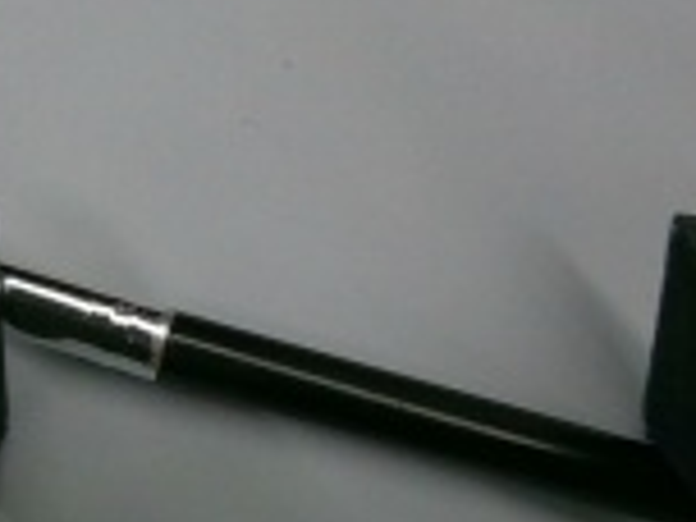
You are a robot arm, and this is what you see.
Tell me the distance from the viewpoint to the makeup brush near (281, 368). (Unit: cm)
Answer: 10.4
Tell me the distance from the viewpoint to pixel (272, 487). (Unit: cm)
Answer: 10.3
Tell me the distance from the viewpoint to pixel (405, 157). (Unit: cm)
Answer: 11.9
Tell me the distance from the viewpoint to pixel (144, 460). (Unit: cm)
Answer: 10.2
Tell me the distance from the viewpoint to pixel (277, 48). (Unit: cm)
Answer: 12.2
